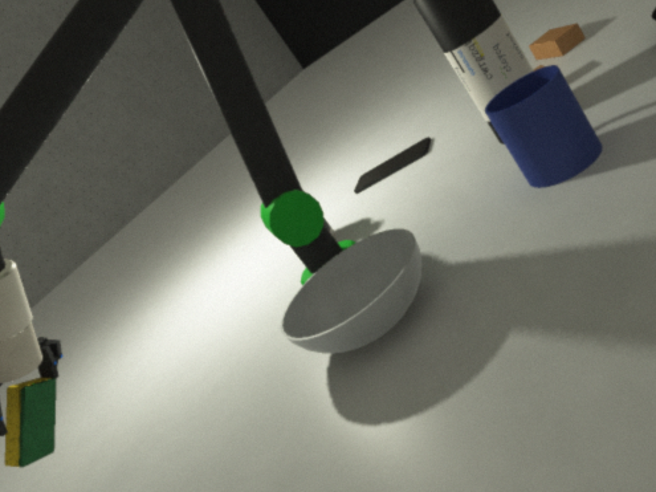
The direct distance between the mug seen at (544, 127) and the sponge seen at (29, 421) works out to 70.2 cm.
The camera depth at the bowl seen at (355, 291) is 73.9 cm.
Relative to the camera, the mug seen at (544, 127) sits at a depth of 64.5 cm.
As the crow flies, the bowl seen at (355, 291) to the spot at (35, 92) is 42.3 cm.
The sponge seen at (29, 421) appears at a camera distance of 75.4 cm.
The estimated depth of the spot at (646, 344) from the camera is 41.3 cm.
